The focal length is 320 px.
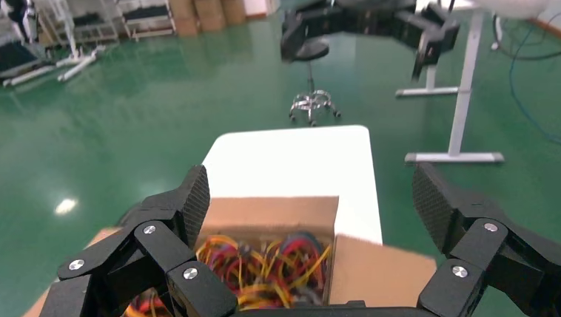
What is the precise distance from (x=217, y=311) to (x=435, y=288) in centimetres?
5.3

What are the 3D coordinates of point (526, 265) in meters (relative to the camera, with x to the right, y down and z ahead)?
(0.074, 0.032, 0.094)

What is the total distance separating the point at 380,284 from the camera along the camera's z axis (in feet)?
1.151

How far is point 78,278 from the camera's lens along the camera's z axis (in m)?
0.088

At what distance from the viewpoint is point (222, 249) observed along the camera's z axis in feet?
1.308

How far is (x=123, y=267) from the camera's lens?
0.099 m

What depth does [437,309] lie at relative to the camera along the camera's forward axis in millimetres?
72

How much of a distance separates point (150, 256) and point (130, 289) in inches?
0.64

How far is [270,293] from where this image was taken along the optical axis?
340 mm

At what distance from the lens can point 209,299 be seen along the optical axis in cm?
7.9

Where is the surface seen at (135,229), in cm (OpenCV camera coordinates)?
(-4.9, 2.4, 11.1)

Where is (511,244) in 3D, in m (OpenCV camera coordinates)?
(0.076, 0.028, 0.103)

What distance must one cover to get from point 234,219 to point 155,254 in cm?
36.7

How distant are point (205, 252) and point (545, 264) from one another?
0.373 m

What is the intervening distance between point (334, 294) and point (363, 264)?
5.5 centimetres

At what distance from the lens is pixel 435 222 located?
130 mm

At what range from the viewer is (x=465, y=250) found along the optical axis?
0.092 meters
